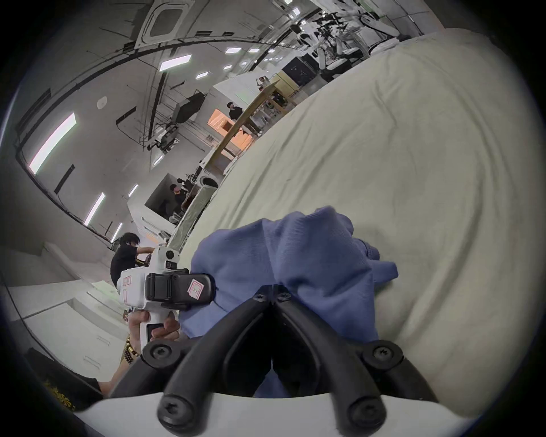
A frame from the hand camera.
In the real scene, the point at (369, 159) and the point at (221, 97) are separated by 7.7m, point to point.
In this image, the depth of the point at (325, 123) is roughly 0.3m.
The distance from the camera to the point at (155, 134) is 4.9m.
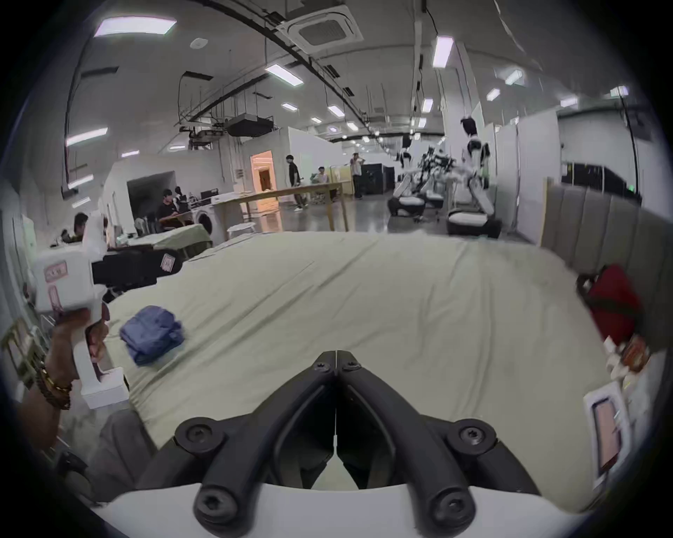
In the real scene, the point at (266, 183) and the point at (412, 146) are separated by 5.7m, point to point.
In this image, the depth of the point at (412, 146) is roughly 3.2m.
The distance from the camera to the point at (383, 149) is 6.9m.
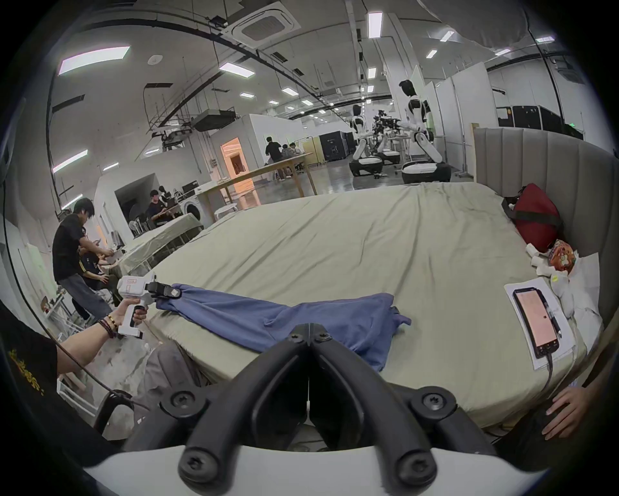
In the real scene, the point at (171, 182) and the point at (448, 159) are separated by 8.8m, point to point.
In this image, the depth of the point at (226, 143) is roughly 6.4m.
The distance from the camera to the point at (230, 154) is 6.7m.
